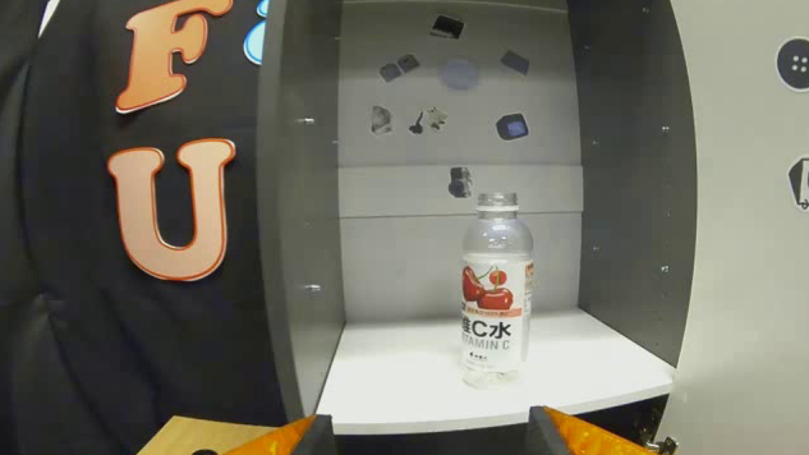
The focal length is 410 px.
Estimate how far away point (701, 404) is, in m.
0.276
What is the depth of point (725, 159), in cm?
26.8
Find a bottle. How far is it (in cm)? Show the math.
Position in the image: (497, 246)
Edges: (461, 289), (532, 290)
Apparent size = sqrt((532 - 461)**2 + (290 - 289)**2) = 71 px
Physical size ~ 6.2 cm
Distance = focal length * physical size / apparent size = 410 * 6.2 / 71 = 35.8 cm
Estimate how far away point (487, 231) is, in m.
0.353
